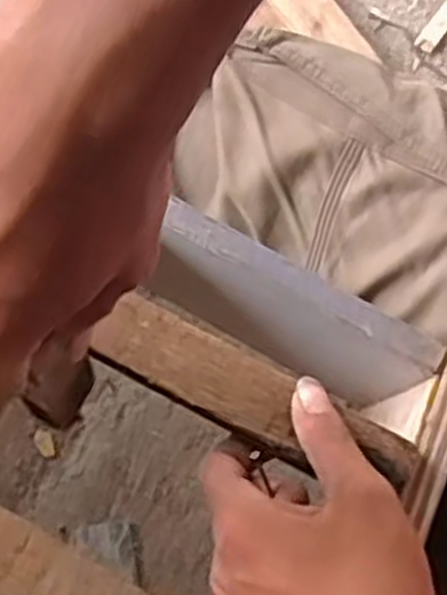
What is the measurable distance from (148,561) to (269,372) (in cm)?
34.9

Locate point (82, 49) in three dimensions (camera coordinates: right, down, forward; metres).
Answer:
(-0.034, -0.061, 0.211)

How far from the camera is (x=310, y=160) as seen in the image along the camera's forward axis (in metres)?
0.492

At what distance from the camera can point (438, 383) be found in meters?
0.435

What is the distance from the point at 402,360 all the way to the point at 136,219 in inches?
8.89

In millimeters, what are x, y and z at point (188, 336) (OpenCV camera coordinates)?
(-17, 17, 412)

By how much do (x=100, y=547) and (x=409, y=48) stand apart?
527 mm

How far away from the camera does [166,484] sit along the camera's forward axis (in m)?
0.724

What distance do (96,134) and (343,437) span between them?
213 millimetres

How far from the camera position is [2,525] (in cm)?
37.8

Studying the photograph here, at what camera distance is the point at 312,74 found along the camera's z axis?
50.6 centimetres

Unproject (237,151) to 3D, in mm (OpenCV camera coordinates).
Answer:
(8, -83, 504)

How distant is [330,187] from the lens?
1.617 feet

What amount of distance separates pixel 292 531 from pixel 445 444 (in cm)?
10.1

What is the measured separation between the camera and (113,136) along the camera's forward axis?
0.730 feet

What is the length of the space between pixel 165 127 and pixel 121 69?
0.068 feet

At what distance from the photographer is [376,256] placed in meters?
0.476

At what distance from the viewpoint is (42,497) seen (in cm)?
71.3
